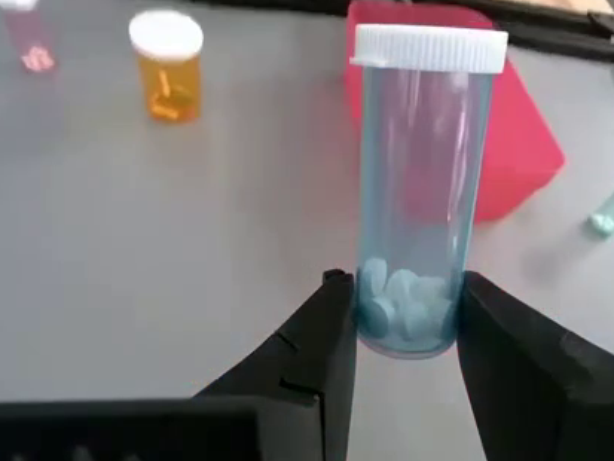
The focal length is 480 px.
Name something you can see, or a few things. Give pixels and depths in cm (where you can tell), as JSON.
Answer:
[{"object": "orange bottle", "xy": [165, 66], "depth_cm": 32.9}, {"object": "clear blue-tinted bottle", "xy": [421, 188]}]

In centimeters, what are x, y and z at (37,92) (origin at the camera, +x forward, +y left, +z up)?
(36.7, 19.0, 9.8)

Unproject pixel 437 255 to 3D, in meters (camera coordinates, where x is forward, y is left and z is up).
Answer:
(0.092, -0.026, -0.005)

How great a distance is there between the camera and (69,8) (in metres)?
0.422

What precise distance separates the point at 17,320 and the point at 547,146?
1.108ft

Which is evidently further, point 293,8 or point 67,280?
point 293,8

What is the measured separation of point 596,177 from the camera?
0.399m

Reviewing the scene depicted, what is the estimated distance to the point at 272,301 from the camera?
0.984 feet

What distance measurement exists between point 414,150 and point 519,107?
303 mm

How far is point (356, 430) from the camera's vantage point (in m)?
0.263

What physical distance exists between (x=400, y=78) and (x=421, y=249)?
0.105 feet

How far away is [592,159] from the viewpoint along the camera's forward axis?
1.353 ft

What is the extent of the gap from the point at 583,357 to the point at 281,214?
27.9 cm

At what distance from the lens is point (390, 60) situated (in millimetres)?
82

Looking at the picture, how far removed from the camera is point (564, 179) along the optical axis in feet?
1.290

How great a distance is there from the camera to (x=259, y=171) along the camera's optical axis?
35.4 cm

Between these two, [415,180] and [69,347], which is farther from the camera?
[69,347]

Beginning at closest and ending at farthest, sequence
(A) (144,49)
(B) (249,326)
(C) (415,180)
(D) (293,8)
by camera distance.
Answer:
(C) (415,180)
(B) (249,326)
(A) (144,49)
(D) (293,8)
